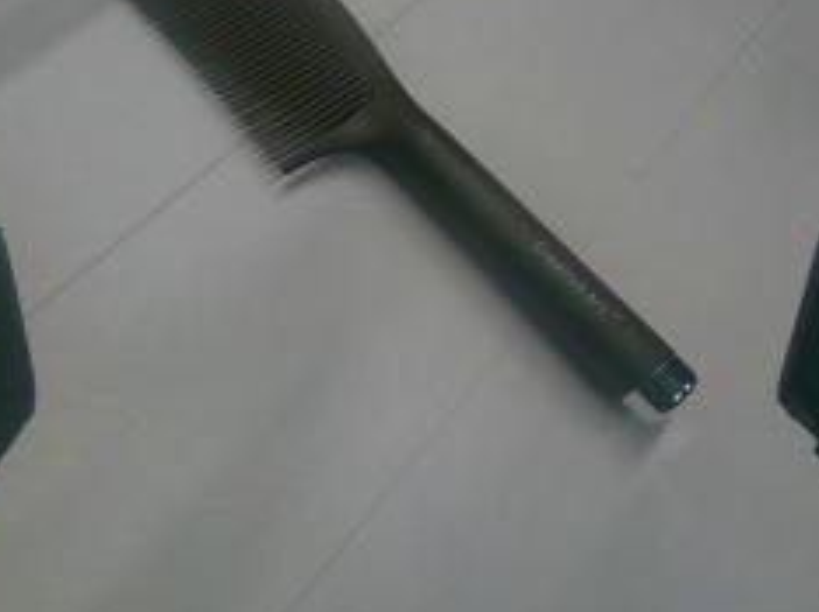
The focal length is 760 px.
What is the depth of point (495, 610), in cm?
17.8
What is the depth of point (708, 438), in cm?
20.8
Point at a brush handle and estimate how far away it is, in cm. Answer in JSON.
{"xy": [628, 361], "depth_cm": 19.1}
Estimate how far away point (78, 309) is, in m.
0.185
